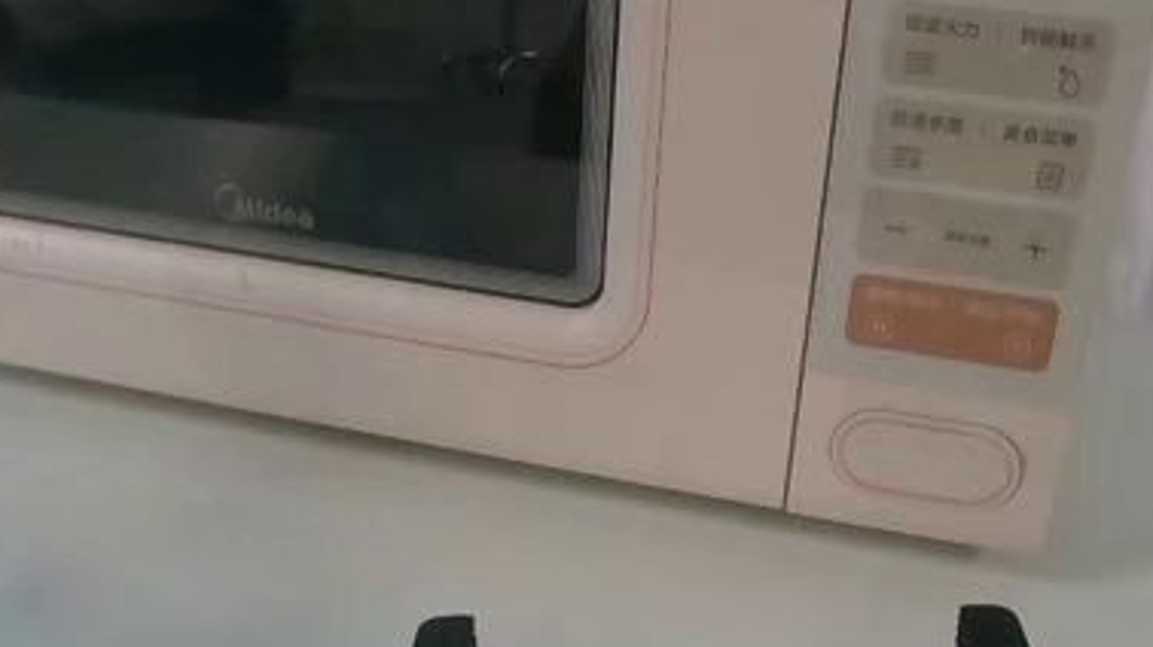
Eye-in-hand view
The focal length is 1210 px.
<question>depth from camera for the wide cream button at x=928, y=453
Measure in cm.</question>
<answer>Roughly 36.0 cm from the viewpoint.</answer>
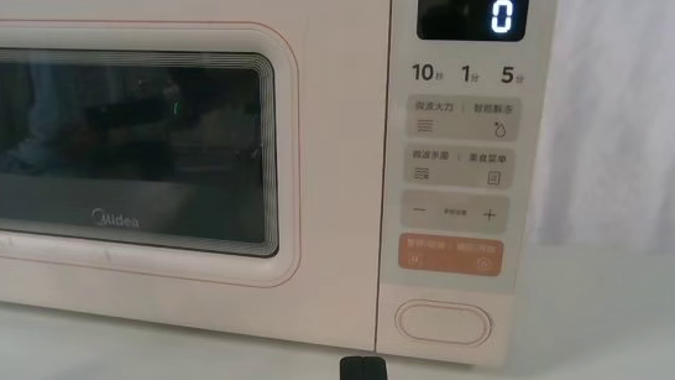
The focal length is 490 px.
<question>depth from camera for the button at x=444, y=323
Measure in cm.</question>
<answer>Roughly 29.5 cm from the viewpoint.</answer>
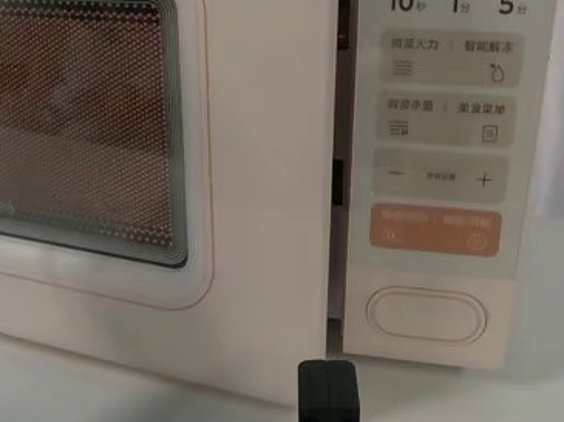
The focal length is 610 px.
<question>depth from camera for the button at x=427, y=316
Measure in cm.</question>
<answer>Roughly 29.5 cm from the viewpoint.</answer>
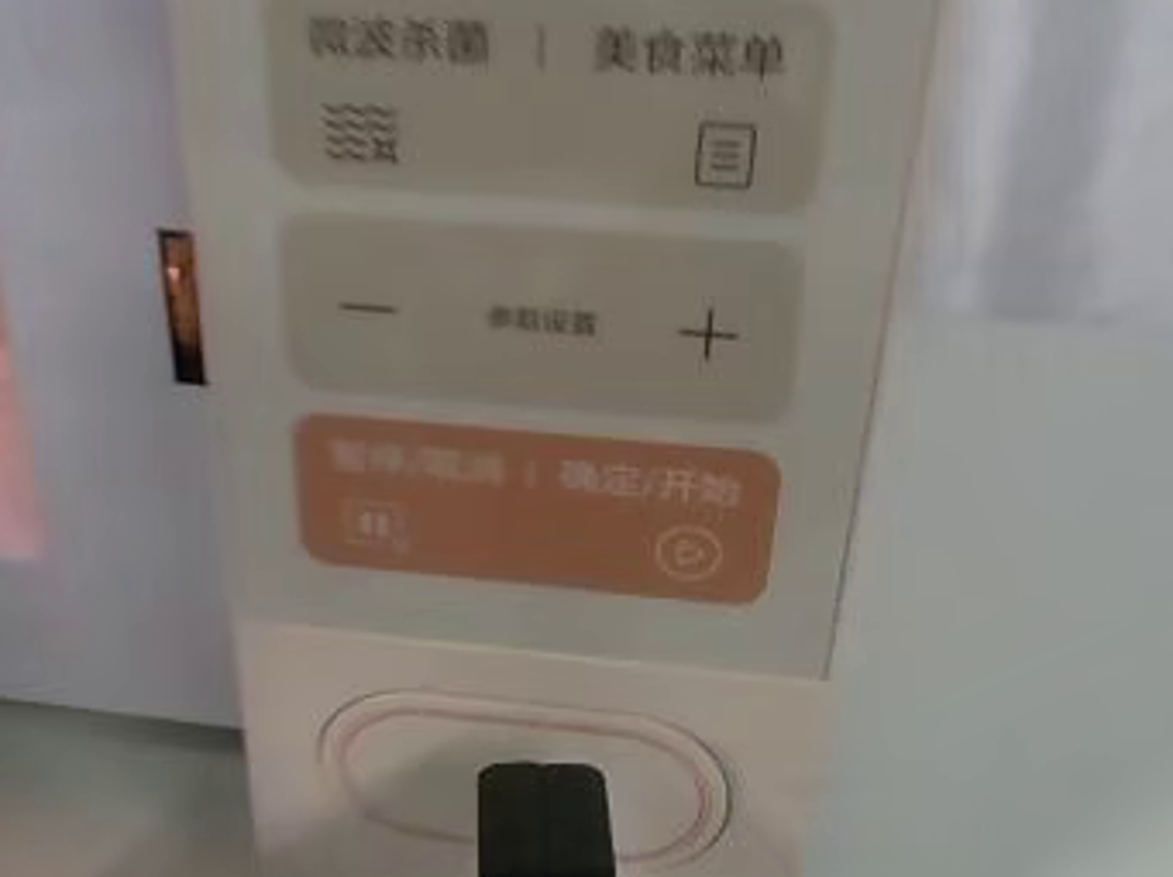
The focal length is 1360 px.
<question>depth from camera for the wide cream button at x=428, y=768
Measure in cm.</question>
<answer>Roughly 18.9 cm from the viewpoint.</answer>
